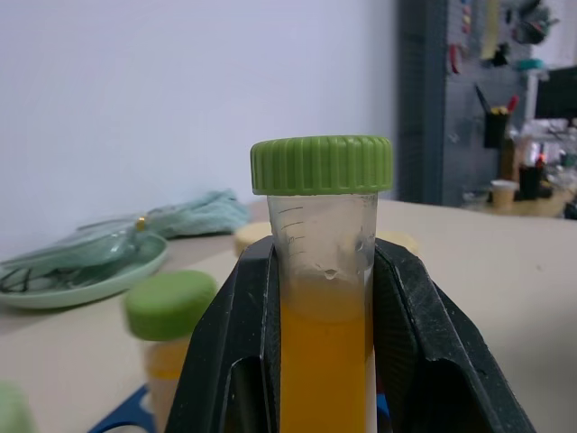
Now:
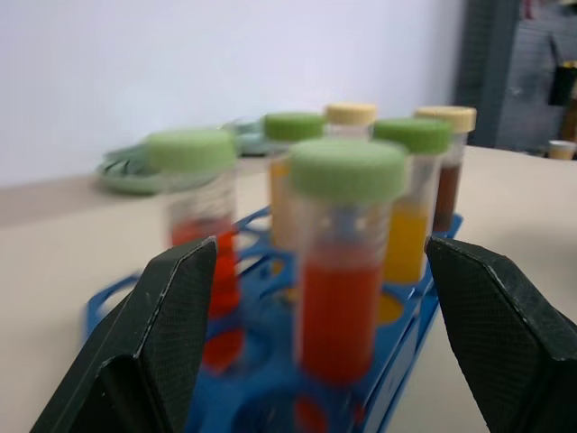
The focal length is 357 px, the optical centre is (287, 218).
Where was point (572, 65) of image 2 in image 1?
[499, 111]
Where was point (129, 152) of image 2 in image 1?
[32, 258]
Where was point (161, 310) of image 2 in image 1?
on the gripper
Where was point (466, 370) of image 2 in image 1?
on the gripper
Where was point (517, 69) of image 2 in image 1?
[453, 118]
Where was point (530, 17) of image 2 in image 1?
[456, 71]
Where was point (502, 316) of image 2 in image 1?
on the gripper
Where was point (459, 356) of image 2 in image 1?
on the gripper
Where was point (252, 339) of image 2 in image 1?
out of view
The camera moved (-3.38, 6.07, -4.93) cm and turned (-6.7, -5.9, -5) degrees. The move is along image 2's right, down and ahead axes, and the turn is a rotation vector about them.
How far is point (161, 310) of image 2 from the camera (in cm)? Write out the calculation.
Match in image 1: it moves with the camera, so can't triangulate
Depth by eye ≈ 6.3 cm
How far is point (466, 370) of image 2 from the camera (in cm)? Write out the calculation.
Match in image 1: it moves with the camera, so can't triangulate
Depth by eye ≈ 7.9 cm
